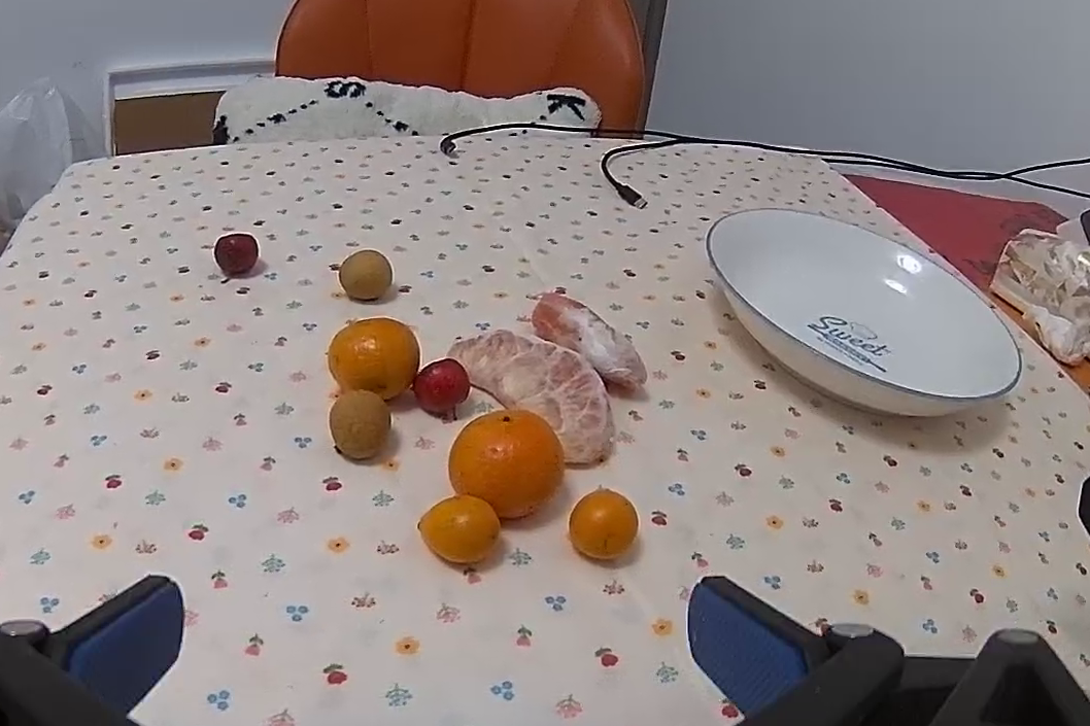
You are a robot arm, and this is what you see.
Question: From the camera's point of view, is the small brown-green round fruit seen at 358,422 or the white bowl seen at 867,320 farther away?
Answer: The white bowl, it's more distant.

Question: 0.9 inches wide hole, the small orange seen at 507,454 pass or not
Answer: No

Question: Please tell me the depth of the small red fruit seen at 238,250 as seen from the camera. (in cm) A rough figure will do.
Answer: It's 41 centimetres away.

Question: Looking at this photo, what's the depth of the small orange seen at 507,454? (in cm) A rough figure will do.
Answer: Maybe 27 centimetres.

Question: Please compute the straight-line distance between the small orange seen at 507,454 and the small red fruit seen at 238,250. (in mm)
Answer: ~215 millimetres

